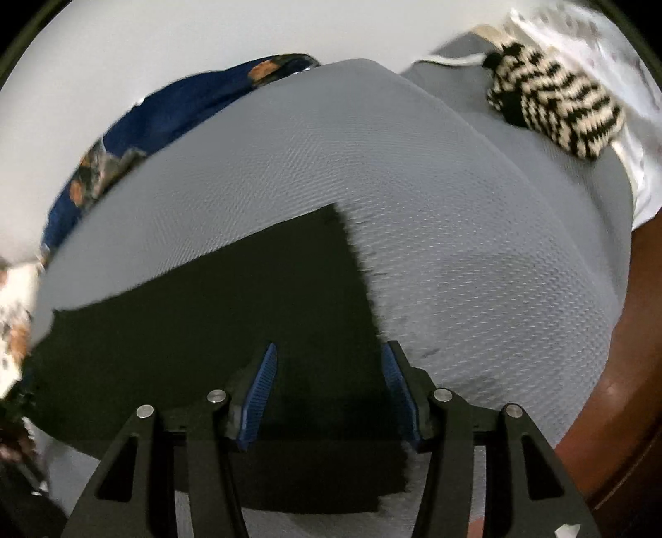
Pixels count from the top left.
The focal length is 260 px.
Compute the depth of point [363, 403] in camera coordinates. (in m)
0.123 m
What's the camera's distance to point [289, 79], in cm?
36.2 cm
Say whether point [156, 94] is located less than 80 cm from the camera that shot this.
yes
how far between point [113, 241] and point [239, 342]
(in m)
0.324 m
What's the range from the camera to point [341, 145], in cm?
21.9 cm
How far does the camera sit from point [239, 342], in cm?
15.6 cm
